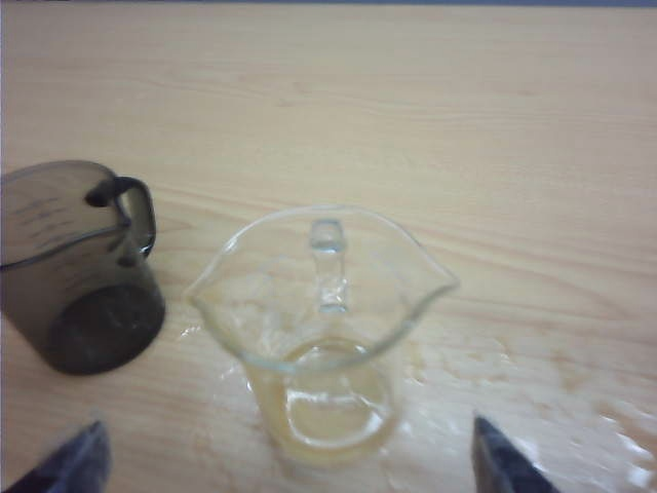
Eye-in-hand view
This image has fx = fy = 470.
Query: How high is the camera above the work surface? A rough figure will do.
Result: 0.15 metres
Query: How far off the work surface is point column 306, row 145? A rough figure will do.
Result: 0.00 metres
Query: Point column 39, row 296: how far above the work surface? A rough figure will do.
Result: 0.05 metres
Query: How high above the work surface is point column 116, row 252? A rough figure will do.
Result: 0.05 metres
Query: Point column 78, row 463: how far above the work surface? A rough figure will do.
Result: 0.07 metres
